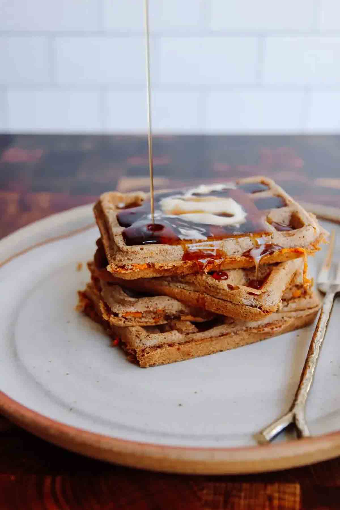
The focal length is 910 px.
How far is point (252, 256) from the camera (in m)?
0.484
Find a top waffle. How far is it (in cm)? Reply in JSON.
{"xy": [204, 239], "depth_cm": 48.2}
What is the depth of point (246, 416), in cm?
43.8
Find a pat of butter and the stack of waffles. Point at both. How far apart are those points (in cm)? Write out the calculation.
Pat of butter: pixel (204, 210), depth: about 51.2 cm
Stack of waffles: pixel (201, 269), depth: about 48.0 cm
Offset in the image plane: about 3.3 cm
Depth offset = 51.2 - 48.0 = 3.2 cm
Distance = sqrt(offset in the image plane^2 + depth offset^2) = sqrt(3.3^2 + 3.2^2) = 4.6 cm
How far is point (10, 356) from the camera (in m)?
0.484
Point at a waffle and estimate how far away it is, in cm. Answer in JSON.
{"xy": [202, 332], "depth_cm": 49.2}
